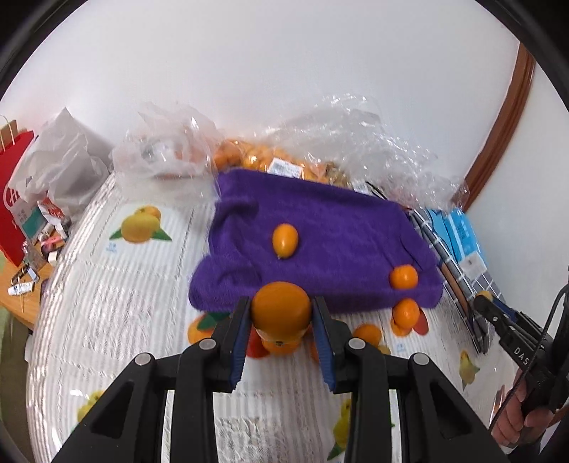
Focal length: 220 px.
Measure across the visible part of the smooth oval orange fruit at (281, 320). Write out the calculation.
Physical size: about 3.3 cm
Endpoints: (281, 281), (281, 343)
Size in the image = 343 - 281 = 62 px
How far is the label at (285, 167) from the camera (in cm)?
39.3
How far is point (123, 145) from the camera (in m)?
0.183
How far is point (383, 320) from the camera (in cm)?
25.3
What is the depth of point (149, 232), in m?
0.242
